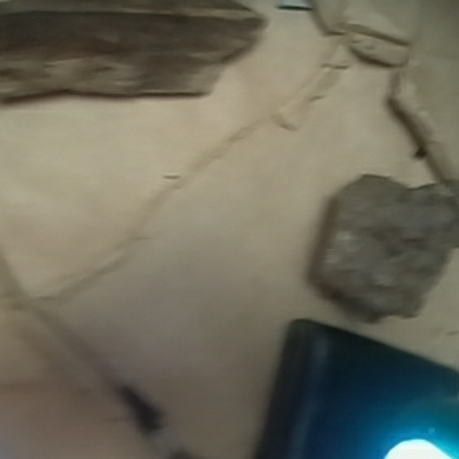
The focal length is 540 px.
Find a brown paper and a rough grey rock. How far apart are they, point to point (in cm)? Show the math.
Brown paper: pixel (165, 270), depth ≈ 13.6 cm
Rough grey rock: pixel (385, 243), depth ≈ 12.1 cm
Difference across the image ≈ 5.1 cm
Depth difference = 13.6 − 12.1 = 1.5 cm
Straight-line distance = √(difference across the image² + depth difference²) = √(5.1² + 1.5²) = 5.3 cm
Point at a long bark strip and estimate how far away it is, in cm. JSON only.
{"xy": [104, 36], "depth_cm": 11.5}
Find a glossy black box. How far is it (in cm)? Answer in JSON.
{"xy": [335, 409], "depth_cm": 12.5}
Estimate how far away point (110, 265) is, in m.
0.133
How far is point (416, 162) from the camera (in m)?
0.142
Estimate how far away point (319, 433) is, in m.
0.124
